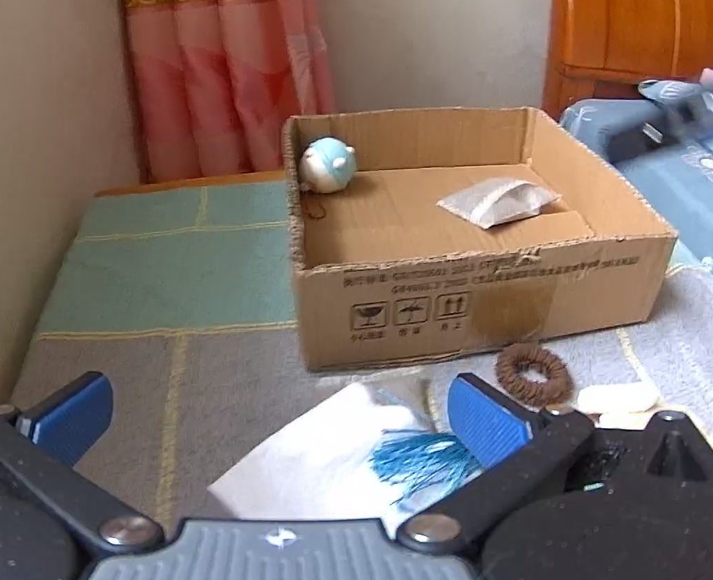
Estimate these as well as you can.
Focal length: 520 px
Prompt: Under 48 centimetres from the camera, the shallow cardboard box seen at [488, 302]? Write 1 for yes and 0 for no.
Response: 1

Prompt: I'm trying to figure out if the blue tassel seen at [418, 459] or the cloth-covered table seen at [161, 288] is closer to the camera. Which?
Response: The blue tassel.

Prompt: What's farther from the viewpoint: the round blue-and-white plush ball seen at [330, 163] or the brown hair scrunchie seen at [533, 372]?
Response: The round blue-and-white plush ball.

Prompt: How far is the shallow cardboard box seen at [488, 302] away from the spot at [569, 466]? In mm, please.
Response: About 219 millimetres.

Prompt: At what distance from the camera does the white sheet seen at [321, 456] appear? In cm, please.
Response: About 24.4 centimetres.

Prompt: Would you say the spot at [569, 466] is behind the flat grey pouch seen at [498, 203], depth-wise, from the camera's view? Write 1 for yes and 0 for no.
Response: 0

